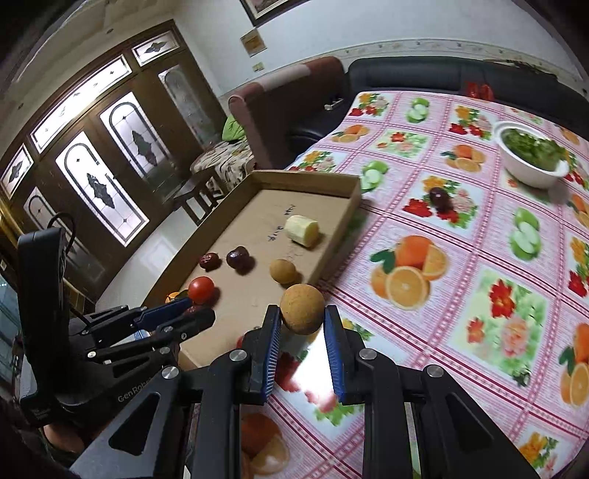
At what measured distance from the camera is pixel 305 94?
1.253 metres

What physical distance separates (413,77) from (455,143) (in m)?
1.145

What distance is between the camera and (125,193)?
2.164 metres

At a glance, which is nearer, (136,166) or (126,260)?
(136,166)

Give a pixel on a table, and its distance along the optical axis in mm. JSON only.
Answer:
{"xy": [460, 294], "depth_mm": 174}

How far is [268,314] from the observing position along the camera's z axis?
10.9cm

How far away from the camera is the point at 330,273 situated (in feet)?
0.801

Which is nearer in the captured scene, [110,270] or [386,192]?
[386,192]

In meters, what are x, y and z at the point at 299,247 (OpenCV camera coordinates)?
(-0.001, -0.007, 0.277)

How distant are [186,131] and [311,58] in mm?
1929

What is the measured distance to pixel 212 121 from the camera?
2697 mm

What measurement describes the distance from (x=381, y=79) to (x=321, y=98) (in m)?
0.455

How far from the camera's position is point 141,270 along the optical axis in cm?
210.3

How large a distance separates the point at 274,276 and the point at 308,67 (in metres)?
1.604

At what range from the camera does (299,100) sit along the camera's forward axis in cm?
124.7

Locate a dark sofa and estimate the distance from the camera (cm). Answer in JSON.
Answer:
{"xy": [423, 79], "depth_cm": 89.9}

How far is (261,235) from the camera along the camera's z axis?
31.4cm

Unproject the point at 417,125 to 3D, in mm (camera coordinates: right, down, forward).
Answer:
(236, -258, 360)

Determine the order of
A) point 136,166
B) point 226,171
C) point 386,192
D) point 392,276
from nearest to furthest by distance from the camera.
point 392,276 → point 386,192 → point 226,171 → point 136,166
